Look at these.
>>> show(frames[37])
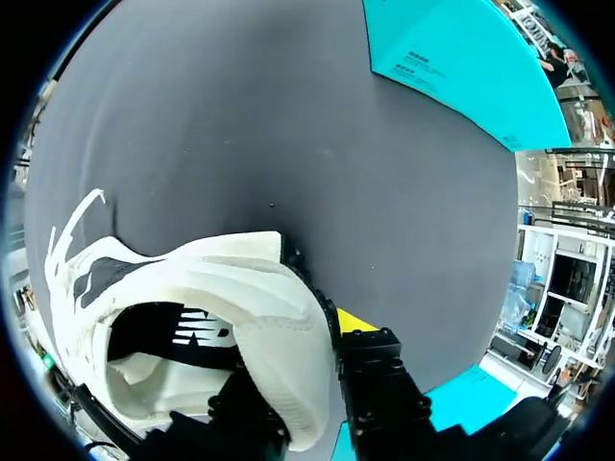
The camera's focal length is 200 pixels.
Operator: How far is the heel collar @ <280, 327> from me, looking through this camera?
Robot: ~67 mm
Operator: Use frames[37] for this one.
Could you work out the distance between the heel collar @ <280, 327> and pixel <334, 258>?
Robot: ~94 mm
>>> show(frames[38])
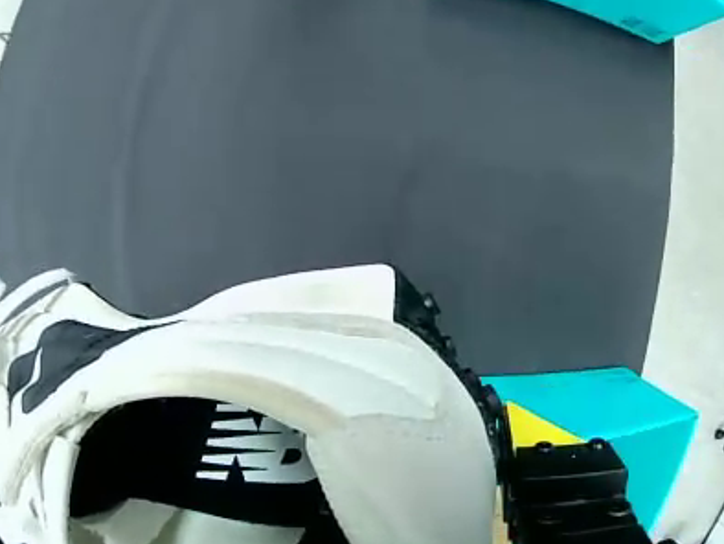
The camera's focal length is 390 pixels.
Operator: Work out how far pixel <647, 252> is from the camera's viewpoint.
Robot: ~357 mm
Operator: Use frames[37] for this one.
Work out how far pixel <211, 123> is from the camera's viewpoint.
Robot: ~120 mm
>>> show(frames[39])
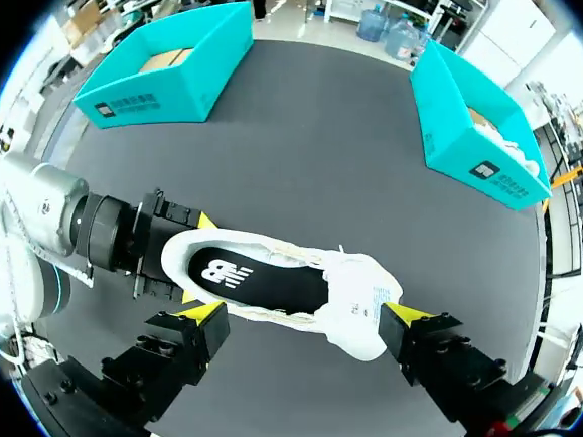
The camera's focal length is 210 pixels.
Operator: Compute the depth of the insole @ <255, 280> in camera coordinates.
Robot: ~248 mm
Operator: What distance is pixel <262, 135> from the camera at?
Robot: ~336 mm
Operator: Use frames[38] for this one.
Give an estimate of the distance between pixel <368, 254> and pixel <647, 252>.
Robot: ~320 mm
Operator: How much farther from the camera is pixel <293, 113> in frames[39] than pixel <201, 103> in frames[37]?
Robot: 235 mm
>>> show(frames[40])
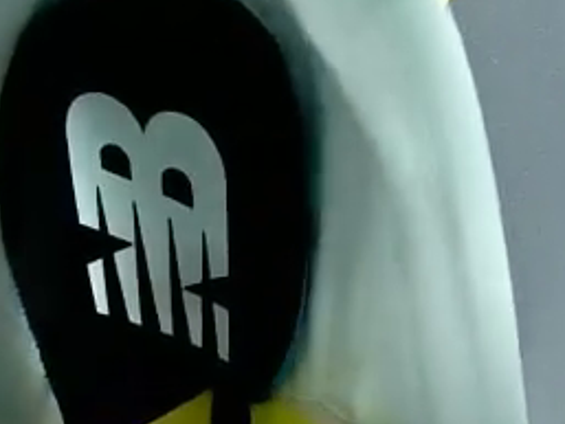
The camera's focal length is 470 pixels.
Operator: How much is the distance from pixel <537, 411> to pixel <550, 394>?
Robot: ~8 mm
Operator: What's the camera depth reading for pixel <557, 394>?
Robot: ~135 mm
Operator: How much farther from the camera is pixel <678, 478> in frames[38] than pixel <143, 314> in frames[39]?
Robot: 1084 mm
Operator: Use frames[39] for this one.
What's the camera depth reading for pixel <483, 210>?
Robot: ~321 mm
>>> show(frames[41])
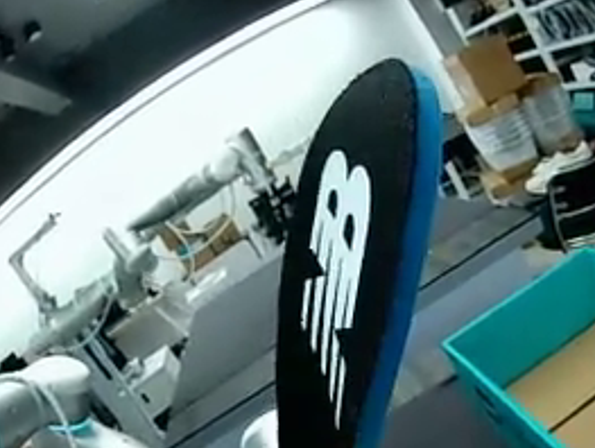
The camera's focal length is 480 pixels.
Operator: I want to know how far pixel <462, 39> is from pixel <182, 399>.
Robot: ~4638 mm
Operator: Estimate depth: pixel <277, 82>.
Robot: ~4590 mm
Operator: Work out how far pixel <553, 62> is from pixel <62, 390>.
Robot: ~4139 mm
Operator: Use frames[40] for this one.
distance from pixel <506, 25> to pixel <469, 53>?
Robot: ~17 mm
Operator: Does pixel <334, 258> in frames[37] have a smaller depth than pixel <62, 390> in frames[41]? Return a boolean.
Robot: true
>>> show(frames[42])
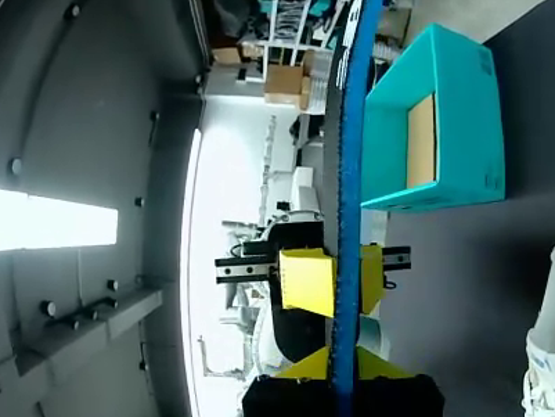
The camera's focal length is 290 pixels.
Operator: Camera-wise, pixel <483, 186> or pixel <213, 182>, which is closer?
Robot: pixel <483, 186>
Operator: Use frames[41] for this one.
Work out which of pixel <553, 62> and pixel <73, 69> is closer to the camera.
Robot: pixel <553, 62>
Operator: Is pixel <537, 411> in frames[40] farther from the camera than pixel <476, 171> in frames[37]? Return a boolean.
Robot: false
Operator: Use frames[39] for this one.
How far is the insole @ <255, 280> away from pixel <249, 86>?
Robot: ~369 mm
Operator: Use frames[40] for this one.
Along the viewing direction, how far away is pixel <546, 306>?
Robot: ~131 mm
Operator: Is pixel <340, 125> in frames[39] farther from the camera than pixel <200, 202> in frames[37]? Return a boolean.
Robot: true
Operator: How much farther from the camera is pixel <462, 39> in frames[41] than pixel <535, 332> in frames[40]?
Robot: 4548 mm
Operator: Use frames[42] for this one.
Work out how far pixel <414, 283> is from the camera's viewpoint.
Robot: ~625 mm
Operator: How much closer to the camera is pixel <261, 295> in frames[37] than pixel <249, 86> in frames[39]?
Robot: 294 mm
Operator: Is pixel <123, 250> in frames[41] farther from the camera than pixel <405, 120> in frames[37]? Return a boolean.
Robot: true
